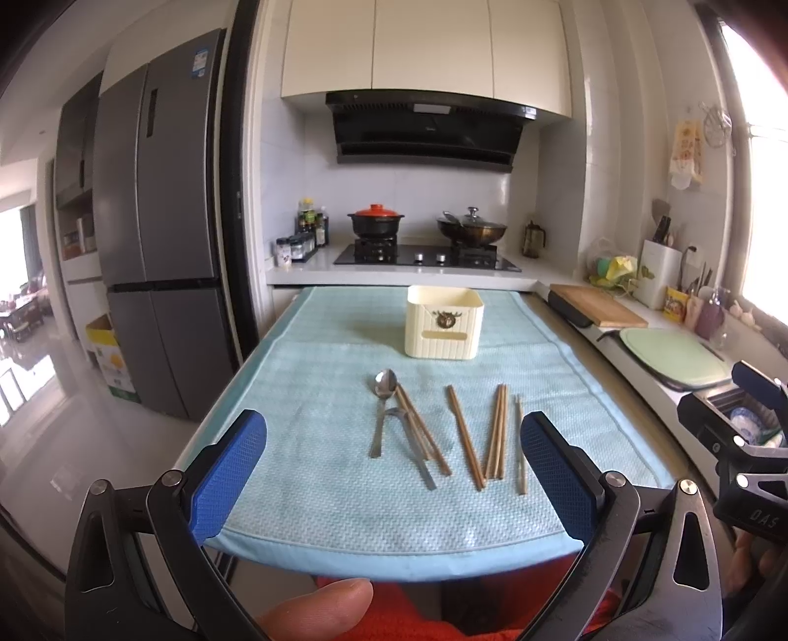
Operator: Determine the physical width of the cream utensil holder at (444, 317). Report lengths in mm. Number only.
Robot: 157
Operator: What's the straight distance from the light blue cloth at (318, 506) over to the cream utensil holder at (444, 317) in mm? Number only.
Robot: 422
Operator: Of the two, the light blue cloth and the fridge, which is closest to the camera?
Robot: light blue cloth
